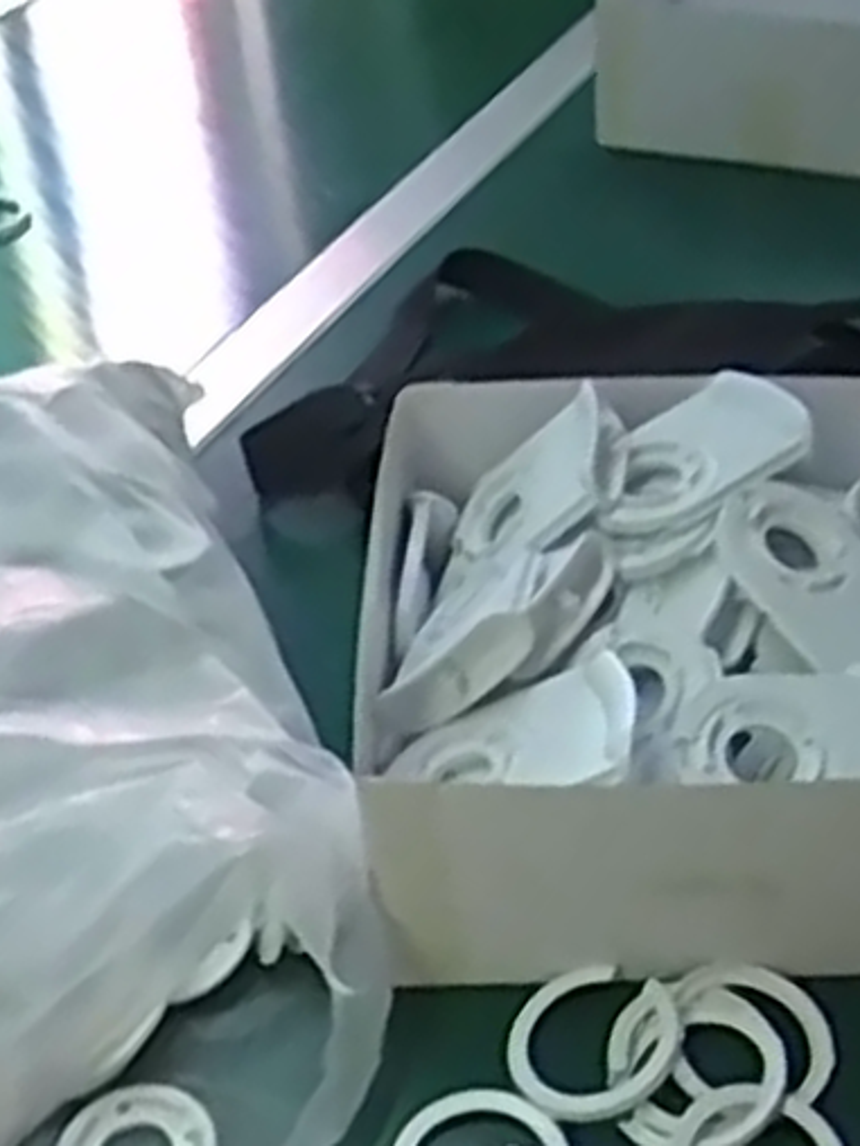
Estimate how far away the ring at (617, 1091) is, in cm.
46.6
